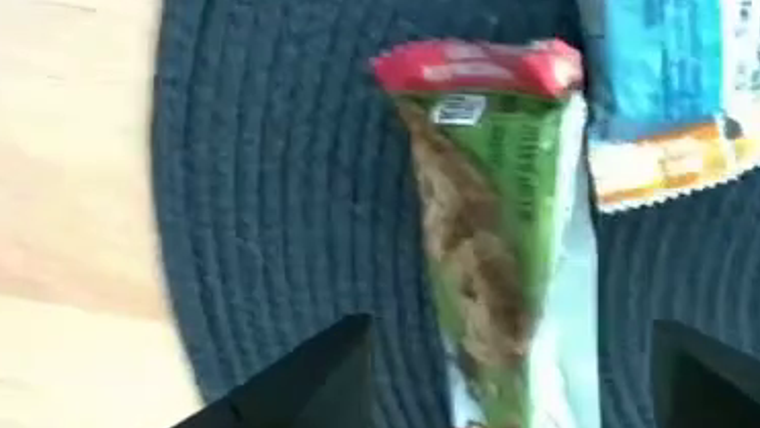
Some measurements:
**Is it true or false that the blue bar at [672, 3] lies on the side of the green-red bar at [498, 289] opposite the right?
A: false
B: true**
A

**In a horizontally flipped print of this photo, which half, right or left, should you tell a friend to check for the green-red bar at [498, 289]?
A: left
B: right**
A

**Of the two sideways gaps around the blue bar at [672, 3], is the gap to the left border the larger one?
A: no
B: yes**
B

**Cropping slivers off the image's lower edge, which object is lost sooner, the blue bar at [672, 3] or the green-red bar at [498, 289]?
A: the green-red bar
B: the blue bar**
A

